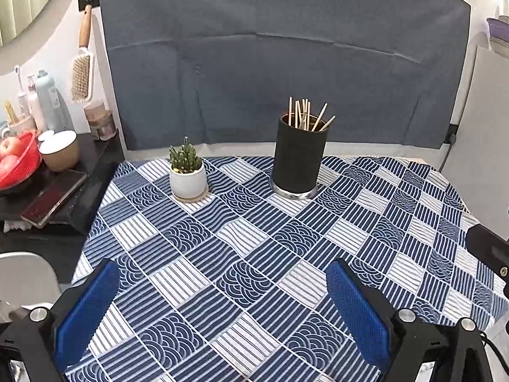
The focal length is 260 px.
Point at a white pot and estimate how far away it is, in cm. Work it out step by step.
Position in the image: (186, 185)
Endpoints: (170, 186), (206, 180)
Size in the image = sqrt((206 - 170)^2 + (186 - 180)^2) = 36 px
Physical size ≈ 7.5 cm
Distance = focal length * physical size / size in the image = 260 * 7.5 / 36 = 54.2 cm
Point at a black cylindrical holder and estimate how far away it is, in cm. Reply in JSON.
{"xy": [300, 149], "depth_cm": 48.4}
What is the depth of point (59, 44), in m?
0.504
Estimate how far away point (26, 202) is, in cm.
44.4
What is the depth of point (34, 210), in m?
0.419
